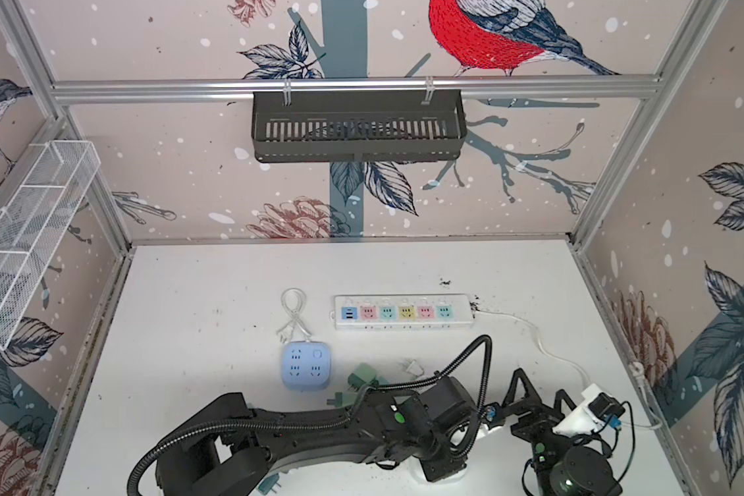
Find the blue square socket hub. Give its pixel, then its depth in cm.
(305, 364), 97.5 cm
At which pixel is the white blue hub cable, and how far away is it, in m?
(293, 299), 1.113 m
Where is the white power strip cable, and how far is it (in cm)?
(552, 356), 101.0 cm
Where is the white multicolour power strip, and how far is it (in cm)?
(351, 311), 106.3 cm
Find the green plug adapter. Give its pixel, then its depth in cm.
(365, 373), 97.9 cm
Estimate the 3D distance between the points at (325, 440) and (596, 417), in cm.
39.8
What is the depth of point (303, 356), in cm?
98.4
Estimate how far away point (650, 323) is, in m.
0.999
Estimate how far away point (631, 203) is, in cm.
105.4
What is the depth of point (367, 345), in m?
1.045
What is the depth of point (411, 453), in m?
0.628
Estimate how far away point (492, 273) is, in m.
1.167
